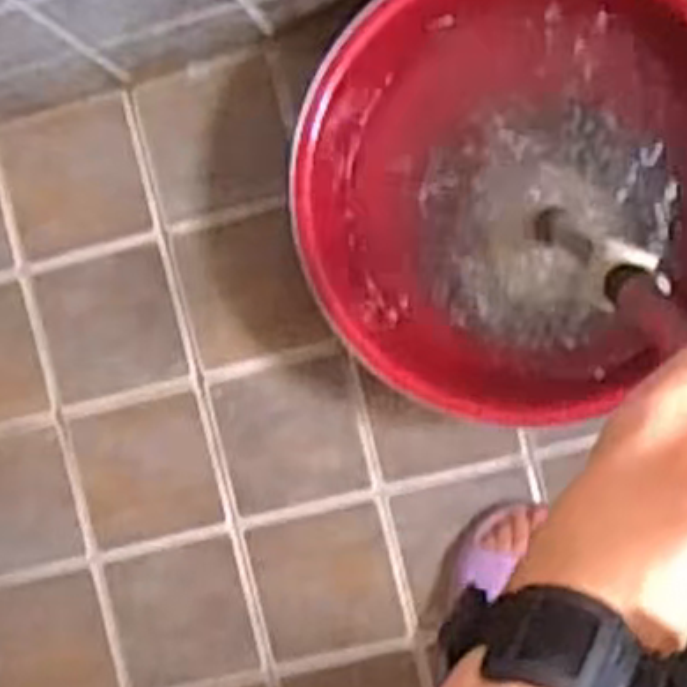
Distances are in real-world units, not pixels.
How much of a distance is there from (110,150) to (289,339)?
242 mm

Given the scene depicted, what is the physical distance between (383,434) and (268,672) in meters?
0.254

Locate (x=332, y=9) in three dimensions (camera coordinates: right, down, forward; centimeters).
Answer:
(-1.0, -29.9, 122.8)

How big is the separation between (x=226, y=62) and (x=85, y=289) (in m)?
0.251

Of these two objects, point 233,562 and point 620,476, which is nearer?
point 620,476

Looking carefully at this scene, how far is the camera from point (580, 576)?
40.7 centimetres

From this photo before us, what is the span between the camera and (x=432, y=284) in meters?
1.188

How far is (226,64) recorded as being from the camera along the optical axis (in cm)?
126.1

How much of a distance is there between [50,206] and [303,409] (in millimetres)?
307

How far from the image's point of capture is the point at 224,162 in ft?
4.181

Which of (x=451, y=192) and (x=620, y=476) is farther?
(x=451, y=192)

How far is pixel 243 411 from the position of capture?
127.6 centimetres

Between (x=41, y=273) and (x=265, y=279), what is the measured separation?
213 mm

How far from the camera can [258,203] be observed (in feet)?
4.209

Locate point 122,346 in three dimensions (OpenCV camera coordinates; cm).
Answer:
(-21.2, 0.3, 128.3)

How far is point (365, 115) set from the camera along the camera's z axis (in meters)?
1.176

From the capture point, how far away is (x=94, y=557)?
1.285 metres

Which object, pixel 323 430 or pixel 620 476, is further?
pixel 323 430

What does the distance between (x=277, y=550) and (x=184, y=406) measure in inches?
6.49

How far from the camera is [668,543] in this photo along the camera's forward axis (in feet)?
1.372

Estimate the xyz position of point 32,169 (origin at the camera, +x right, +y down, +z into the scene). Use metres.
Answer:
(-0.292, -0.162, 1.275)
